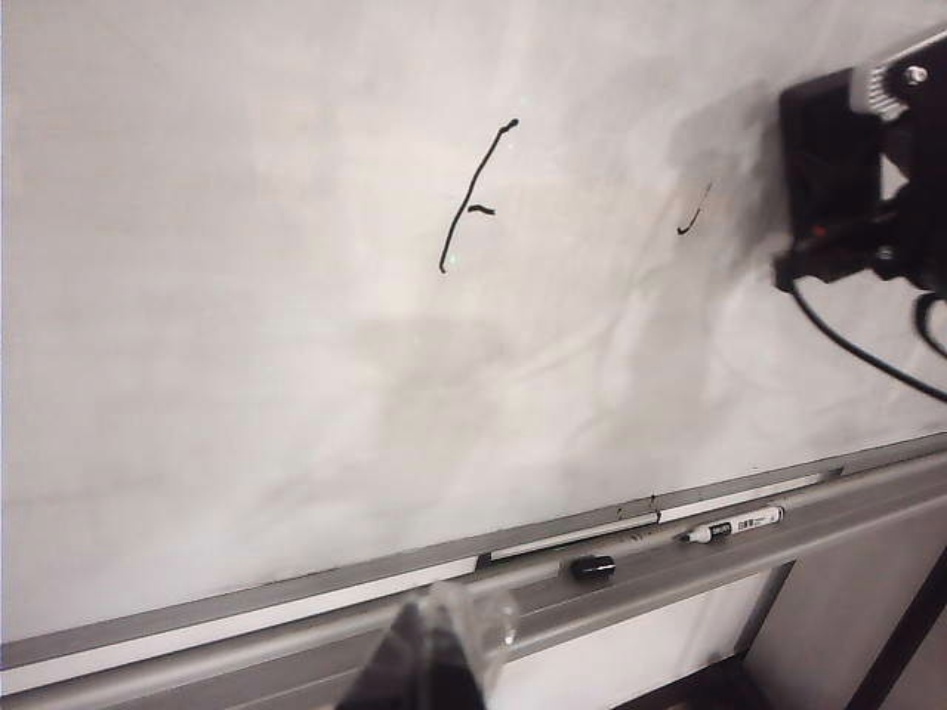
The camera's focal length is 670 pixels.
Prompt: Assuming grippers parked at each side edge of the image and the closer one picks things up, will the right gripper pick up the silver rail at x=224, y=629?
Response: no

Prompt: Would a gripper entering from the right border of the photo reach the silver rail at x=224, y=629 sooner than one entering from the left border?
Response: no

